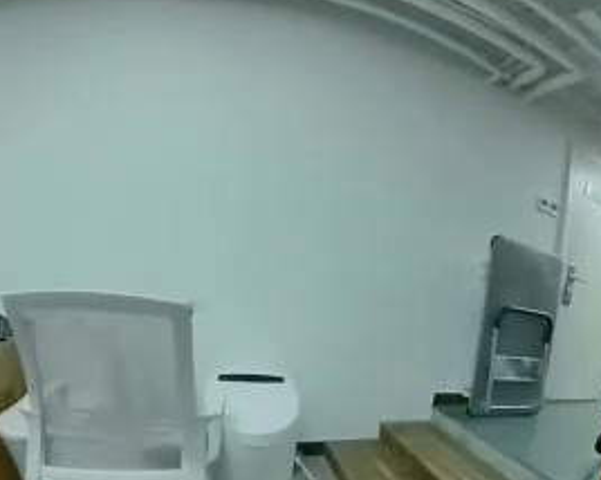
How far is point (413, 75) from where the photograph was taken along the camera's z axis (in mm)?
2059

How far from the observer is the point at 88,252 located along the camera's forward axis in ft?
5.42

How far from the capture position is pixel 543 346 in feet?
5.86

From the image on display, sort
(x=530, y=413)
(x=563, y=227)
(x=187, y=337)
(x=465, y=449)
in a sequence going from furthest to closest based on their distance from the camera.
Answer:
(x=563, y=227) > (x=530, y=413) > (x=465, y=449) > (x=187, y=337)

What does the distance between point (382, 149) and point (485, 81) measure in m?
0.98

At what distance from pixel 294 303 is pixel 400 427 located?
949mm

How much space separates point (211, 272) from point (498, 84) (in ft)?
7.30

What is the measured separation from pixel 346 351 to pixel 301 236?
656 mm

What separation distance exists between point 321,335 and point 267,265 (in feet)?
1.50

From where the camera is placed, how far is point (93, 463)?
723 millimetres

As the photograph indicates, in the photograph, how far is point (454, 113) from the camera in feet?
6.84

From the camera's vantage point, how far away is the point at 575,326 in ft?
6.86

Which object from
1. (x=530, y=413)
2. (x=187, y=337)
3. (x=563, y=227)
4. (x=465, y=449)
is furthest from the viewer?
(x=563, y=227)

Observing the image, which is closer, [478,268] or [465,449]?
[465,449]

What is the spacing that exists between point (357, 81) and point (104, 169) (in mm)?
1378

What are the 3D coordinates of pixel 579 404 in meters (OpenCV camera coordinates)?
(2.303, 1.218, 1.968)

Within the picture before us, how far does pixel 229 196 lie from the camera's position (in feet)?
5.87

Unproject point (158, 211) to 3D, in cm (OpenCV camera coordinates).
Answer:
(-68.7, -15.7, 172.8)

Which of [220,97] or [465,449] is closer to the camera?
[465,449]

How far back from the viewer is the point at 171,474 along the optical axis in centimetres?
73.4

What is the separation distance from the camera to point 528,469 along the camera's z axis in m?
0.98

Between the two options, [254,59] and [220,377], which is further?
[254,59]

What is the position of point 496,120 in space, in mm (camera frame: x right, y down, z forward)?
(1252, -893, 2146)
